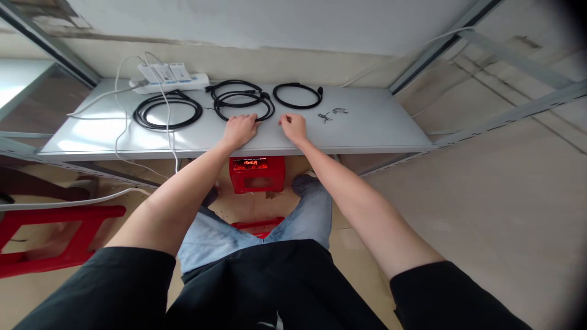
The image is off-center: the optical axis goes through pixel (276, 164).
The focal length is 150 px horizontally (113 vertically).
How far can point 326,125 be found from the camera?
471 mm

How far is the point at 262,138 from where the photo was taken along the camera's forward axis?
42.6 centimetres

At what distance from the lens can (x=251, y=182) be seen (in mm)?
1056

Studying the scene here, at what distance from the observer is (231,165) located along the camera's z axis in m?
0.686

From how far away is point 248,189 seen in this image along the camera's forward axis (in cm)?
94.3

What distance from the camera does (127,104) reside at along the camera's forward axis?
430 millimetres

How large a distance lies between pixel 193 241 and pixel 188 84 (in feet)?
2.161

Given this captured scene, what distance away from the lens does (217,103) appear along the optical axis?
1.455ft

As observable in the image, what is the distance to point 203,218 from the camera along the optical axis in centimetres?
51.2

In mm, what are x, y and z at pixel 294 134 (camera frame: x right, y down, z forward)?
(45, -100, 370)

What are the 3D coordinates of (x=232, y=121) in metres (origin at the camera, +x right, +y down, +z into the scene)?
(-0.120, -0.156, 0.393)

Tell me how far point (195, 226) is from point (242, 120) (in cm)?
47.0

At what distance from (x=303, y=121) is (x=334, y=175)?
21.5cm

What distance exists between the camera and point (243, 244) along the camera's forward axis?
0.476 metres

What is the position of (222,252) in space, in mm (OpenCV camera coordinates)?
(-162, 347, 435)
